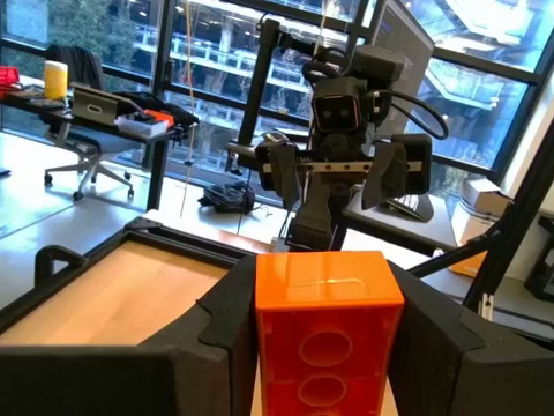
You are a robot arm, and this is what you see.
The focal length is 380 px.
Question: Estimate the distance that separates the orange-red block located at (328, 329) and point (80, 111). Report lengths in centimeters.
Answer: About 218.0 cm.

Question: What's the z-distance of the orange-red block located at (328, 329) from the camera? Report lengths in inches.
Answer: Looks like 3.2 in.

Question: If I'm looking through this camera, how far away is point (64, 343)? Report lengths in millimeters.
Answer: Estimated at 504 mm.

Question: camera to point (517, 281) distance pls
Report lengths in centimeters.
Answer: 328.6 cm from the camera.

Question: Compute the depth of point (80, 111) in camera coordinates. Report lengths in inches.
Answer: It's about 76.3 in away.

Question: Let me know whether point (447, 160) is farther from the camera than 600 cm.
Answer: no

